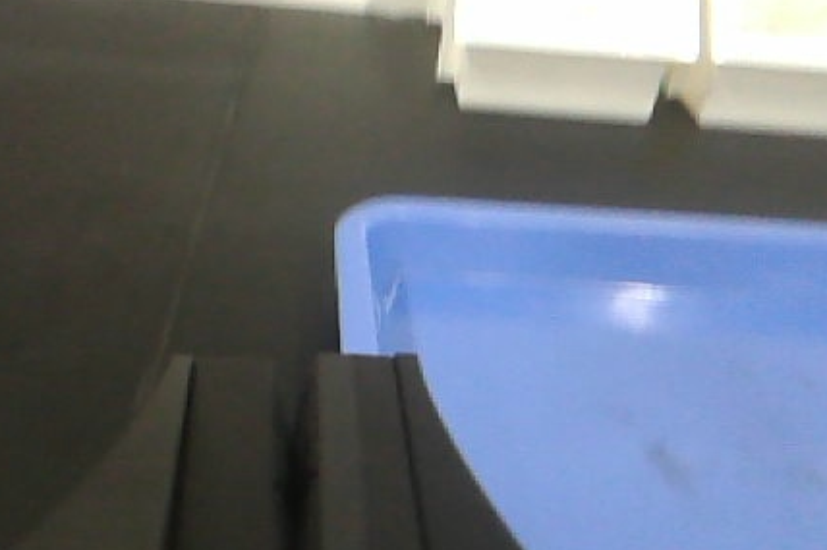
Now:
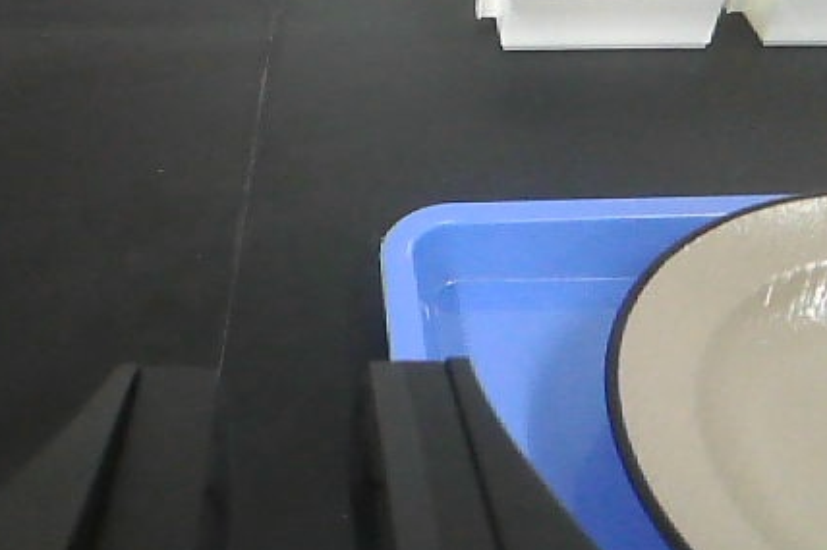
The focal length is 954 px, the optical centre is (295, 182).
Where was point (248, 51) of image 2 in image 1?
[218, 86]
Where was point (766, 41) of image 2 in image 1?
[701, 123]
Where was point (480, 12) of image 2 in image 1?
[439, 74]
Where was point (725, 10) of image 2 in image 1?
[664, 90]
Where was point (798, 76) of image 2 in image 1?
[730, 151]
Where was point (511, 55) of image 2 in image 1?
[467, 114]
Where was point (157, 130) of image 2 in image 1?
[125, 139]
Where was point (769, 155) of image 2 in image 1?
[702, 208]
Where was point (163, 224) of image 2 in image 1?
[123, 214]
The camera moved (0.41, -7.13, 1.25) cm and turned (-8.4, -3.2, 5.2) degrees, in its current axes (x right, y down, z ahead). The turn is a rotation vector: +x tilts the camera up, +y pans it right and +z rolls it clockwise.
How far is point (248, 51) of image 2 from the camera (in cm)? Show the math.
Same point in image 1: (218, 86)
Lens distortion: small
Corrected for the turn = (218, 86) rotated by (8.4, 3.2, -5.2) degrees = (255, -53)
Shift in y = -53 − 51 = -104 px
Pixels from centre = -53 − 182 = -235 px
Depth = (focal length × move down − pixels from centre × move ahead) ÷ shift = (954 × (-7.13) − (-235) × 1.25) ÷ (-104) = (-6802.02 − (-293.75)) ÷ (-104) = -6508.27 ÷ (-104) = 62.6 cm
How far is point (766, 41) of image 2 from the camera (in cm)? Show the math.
Same point in image 1: (701, 123)
Lens distortion: small
Corrected for the turn = (701, 123) rotated by (8.4, 3.2, -5.2) degrees = (762, -64)
Shift in y = -64 − 41 = -105 px
Pixels from centre = -64 − 182 = -246 px
Depth = (focal length × move down − pixels from centre × move ahead) ÷ shift = (954 × (-7.13) − (-246) × 1.25) ÷ (-105) = (-6802.02 − (-307.5)) ÷ (-105) = -6494.52 ÷ (-105) = 61.9 cm
